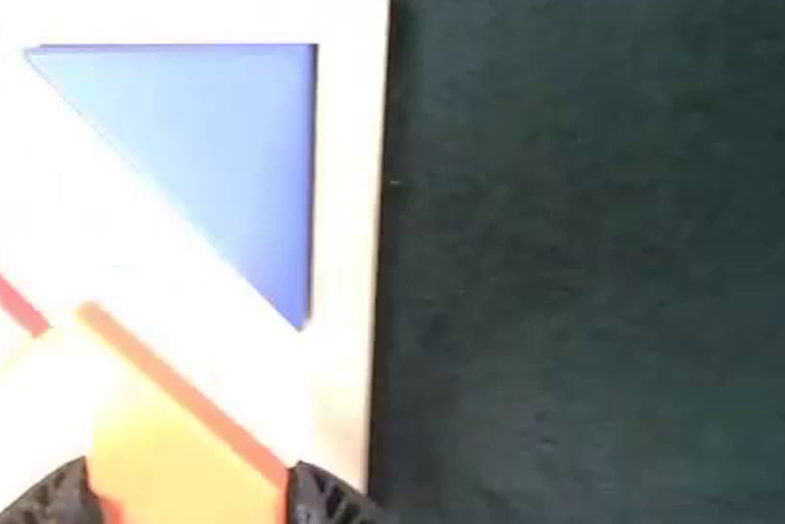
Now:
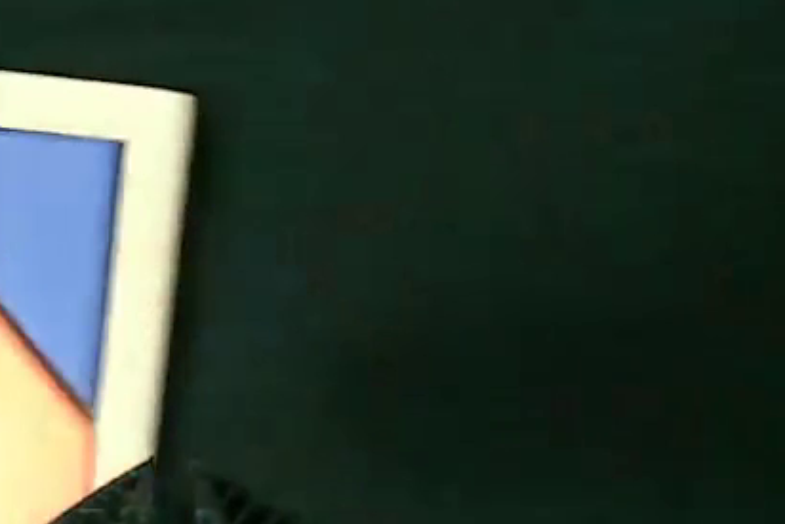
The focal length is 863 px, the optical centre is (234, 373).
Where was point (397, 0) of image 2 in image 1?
out of view
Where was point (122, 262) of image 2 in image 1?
[319, 173]
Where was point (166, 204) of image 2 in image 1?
[363, 107]
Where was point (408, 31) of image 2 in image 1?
out of view
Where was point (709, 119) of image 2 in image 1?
out of view
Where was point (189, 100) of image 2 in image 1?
out of view
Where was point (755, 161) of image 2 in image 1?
out of view
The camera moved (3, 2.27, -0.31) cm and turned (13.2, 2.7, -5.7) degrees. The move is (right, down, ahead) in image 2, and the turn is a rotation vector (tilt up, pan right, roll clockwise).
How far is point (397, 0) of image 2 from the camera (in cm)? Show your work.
Match in image 1: out of view, so can't triangulate
Estimated depth ~ 15.5 cm
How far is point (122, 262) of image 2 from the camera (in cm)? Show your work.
Match in image 1: (319, 173)
Lens distortion: small
Corrected for the turn = (319, 173) rotated by (-13.2, -2.7, 5.7) degrees = (286, 382)
Shift in x = 286 - 122 = 164 px
Pixels from centre = 286 - 234 = 52 px
Depth = (focal length * move right - pixels from centre * move ahead) / shift = (863 * 3 - 52 * (-0.31)) / 164 = (2589 - (-16.12)) / 164 = 2605.12 / 164 = 15.9 cm
